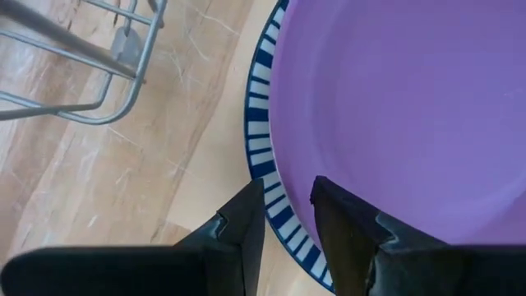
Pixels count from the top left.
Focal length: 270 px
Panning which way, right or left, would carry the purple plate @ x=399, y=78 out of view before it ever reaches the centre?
Left
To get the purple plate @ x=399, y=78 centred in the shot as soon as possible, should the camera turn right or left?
Right
